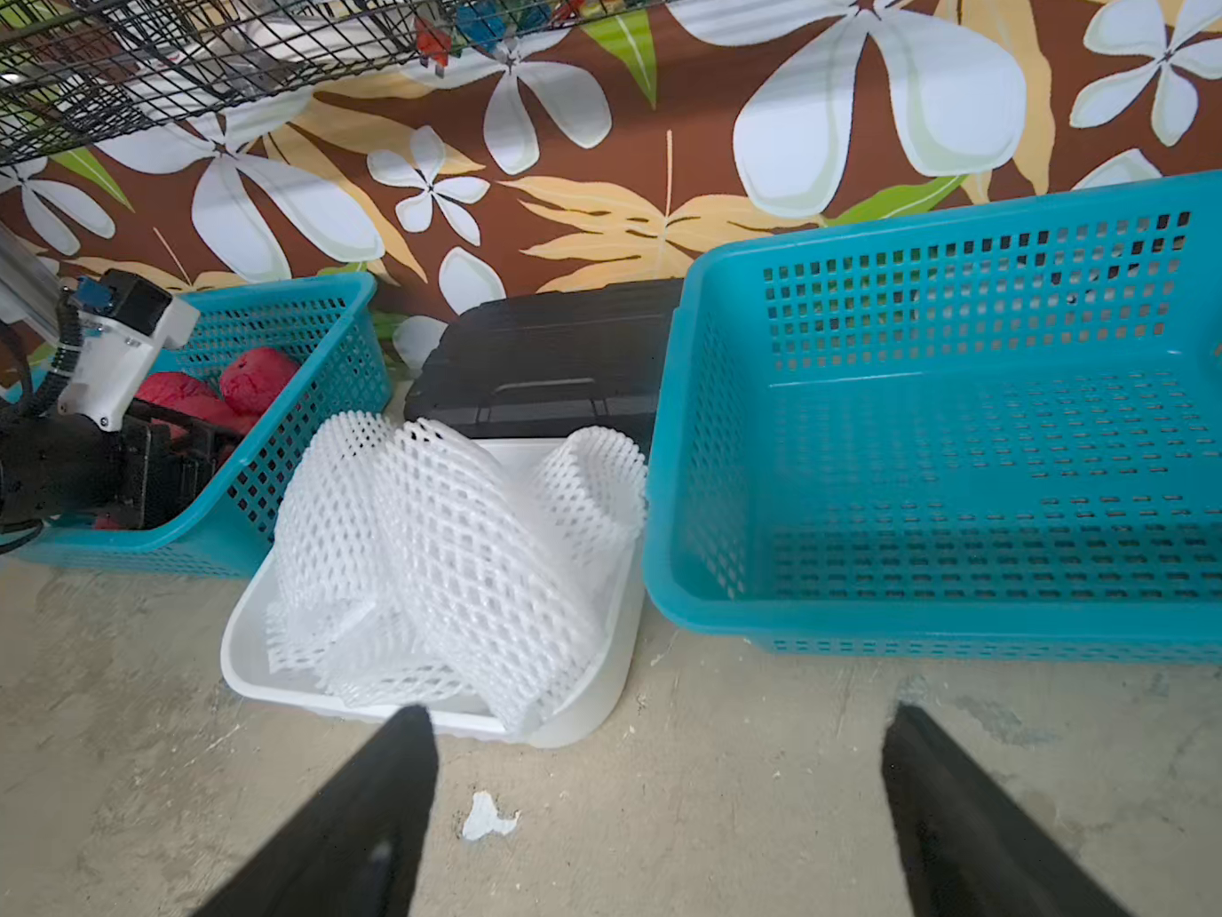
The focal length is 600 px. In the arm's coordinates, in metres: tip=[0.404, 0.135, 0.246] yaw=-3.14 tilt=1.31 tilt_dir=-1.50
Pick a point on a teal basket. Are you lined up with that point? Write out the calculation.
Teal basket: pixel (1117, 421)
Spot straight below the gripper: below the image
Offset right in the image ~ 0.238 m
Offset up in the image ~ 0.233 m
Image right, in the arm's axes = (cos(yaw), sin(yaw)) = (cos(-3.14), sin(-3.14)) = (-1.000, -0.002)
Image up, in the arm's axes = (-sin(yaw), cos(yaw)) = (0.002, -1.000)
Move = offset right * image right + offset up * image up = 0.238 * (-1.000, -0.002) + 0.233 * (0.002, -1.000) = (-0.238, -0.233) m
Target = tip + move = (0.404, 0.135) + (-0.238, -0.233) = (0.166, -0.098) m
Length of the move = sqrt((-0.238)**2 + (-0.233)**2) = 0.333 m
Lined up (within 0.02 m)? 0.333 >= 0.02, so no
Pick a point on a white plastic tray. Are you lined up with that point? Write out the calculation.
White plastic tray: pixel (460, 714)
Spot straight below the gripper: below the image
Offset right in the image ~ -0.136 m
Offset up in the image ~ 0.079 m
Image right, in the arm's axes = (cos(yaw), sin(yaw)) = (cos(-3.14), sin(-3.14)) = (-1.000, -0.002)
Image up, in the arm's axes = (-sin(yaw), cos(yaw)) = (0.002, -1.000)
Move = offset right * image right + offset up * image up = -0.136 * (-1.000, -0.002) + 0.079 * (0.002, -1.000) = (0.136, -0.079) m
Target = tip + move = (0.404, 0.135) + (0.136, -0.079) = (0.540, 0.056) m
Length of the move = sqrt(0.136**2 + (-0.079)**2) = 0.157 m
Lined up (within 0.02 m)? 0.157 >= 0.02, so no
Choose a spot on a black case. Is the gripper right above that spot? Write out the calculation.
Black case: pixel (543, 366)
Spot straight below the gripper: below the image
Offset right in the image ~ -0.124 m
Offset up in the image ~ 0.304 m
Image right, in the arm's axes = (cos(yaw), sin(yaw)) = (cos(-3.14), sin(-3.14)) = (-1.000, -0.002)
Image up, in the arm's axes = (-sin(yaw), cos(yaw)) = (0.002, -1.000)
Move = offset right * image right + offset up * image up = -0.124 * (-1.000, -0.002) + 0.304 * (0.002, -1.000) = (0.125, -0.304) m
Target = tip + move = (0.404, 0.135) + (0.125, -0.304) = (0.529, -0.169) m
Length of the move = sqrt(0.125**2 + (-0.304)**2) = 0.329 m
Lined up (within 0.02 m)? 0.329 >= 0.02, so no
